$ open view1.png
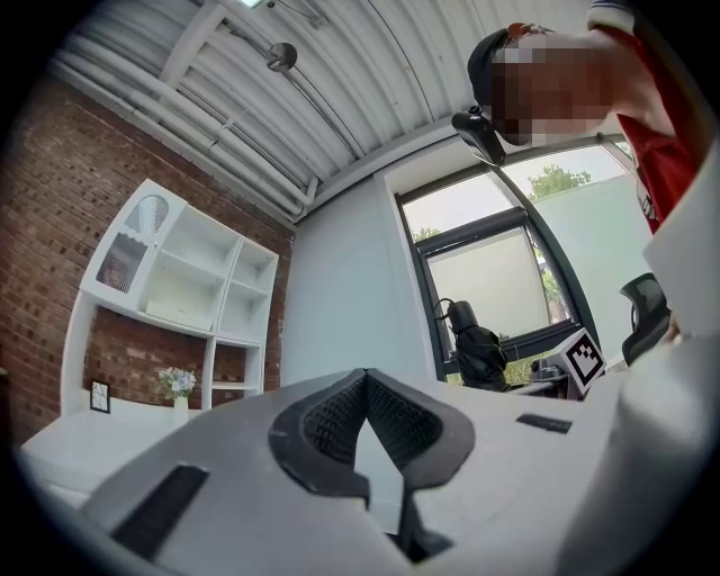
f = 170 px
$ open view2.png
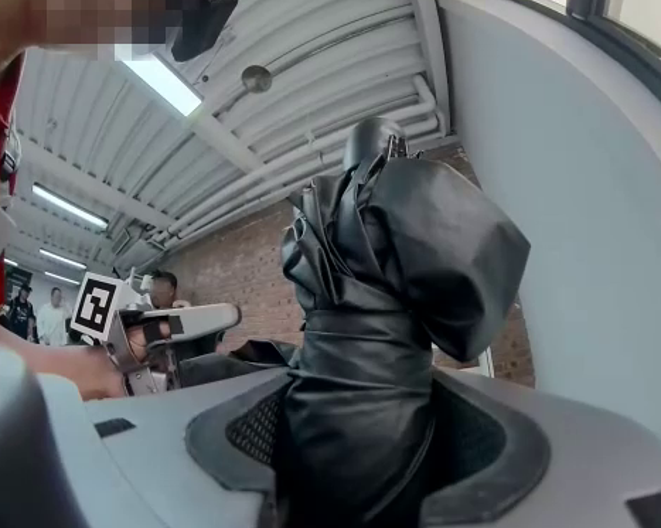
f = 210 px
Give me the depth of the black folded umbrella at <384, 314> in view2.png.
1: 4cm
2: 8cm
2: 8cm

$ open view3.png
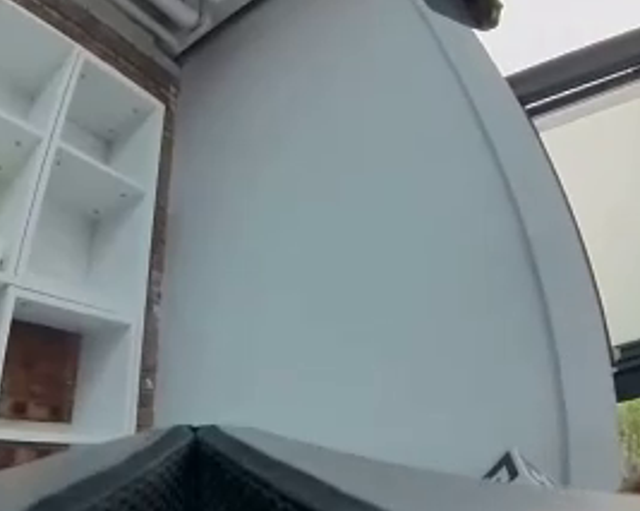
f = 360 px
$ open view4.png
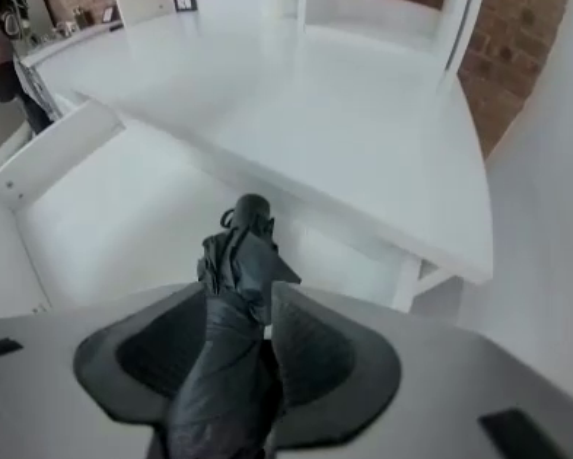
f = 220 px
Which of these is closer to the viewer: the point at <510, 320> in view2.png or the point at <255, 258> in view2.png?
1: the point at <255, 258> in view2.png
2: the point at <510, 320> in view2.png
2: the point at <510, 320> in view2.png

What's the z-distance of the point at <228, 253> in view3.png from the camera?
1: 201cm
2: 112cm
2: 112cm

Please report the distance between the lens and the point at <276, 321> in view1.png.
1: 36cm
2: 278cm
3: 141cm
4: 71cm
3: 141cm

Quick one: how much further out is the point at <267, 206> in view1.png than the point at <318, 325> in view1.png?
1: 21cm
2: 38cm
2: 38cm

